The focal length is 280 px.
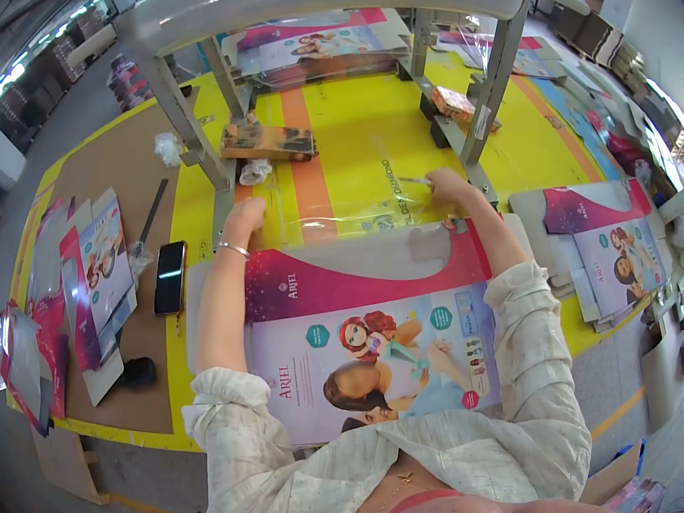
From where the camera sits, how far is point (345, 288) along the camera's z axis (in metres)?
0.439

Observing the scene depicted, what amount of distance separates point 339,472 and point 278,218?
46.9 centimetres

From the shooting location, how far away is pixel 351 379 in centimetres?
38.0

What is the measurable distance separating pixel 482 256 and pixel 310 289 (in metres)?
0.294

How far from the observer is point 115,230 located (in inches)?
22.85

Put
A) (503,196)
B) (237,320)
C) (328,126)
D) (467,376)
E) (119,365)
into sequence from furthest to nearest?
(328,126)
(503,196)
(119,365)
(467,376)
(237,320)

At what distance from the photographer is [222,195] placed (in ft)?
1.756

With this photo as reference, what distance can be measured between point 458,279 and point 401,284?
0.310 feet

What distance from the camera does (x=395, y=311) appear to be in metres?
0.421

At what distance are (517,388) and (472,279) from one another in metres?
0.207

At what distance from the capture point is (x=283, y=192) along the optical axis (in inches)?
23.48

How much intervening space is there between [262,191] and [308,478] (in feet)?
1.813

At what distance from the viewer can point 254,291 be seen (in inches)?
17.42

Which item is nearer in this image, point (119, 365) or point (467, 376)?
point (467, 376)

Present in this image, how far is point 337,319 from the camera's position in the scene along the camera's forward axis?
0.423 metres

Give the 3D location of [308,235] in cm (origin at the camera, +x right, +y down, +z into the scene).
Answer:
(-6.5, -4.0, 54.8)

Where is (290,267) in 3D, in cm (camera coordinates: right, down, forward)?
(-8.4, 1.8, 45.7)

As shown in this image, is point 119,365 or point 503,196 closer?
point 119,365

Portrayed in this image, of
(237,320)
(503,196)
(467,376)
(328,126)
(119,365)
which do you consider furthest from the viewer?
(328,126)

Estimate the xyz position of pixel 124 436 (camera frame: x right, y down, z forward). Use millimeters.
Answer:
(-462, 386, 376)

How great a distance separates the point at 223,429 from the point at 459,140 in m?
0.654

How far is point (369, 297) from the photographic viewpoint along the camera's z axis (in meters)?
0.432
